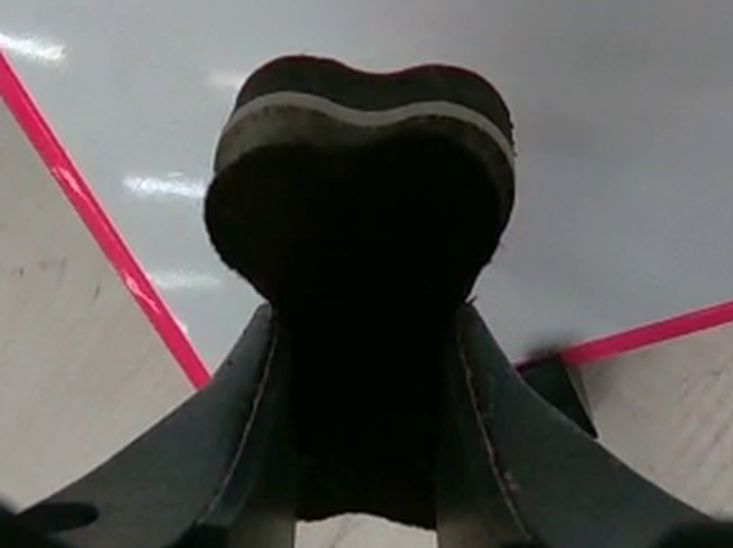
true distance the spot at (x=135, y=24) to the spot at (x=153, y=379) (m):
0.143
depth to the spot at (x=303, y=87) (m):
0.123
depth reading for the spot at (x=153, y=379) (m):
0.330
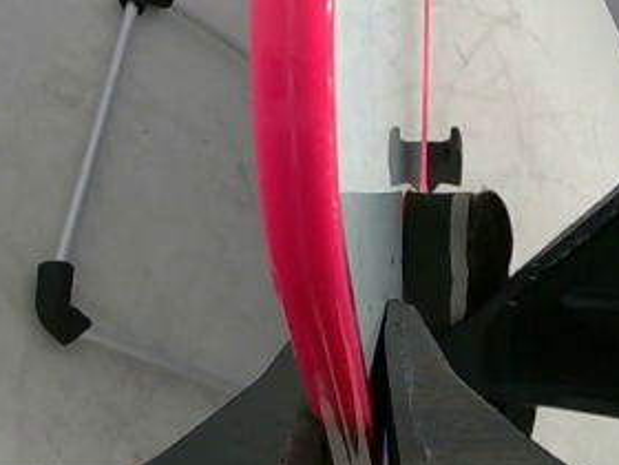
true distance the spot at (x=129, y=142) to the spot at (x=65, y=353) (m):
0.086
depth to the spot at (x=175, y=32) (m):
0.359
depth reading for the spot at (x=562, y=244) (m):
0.181
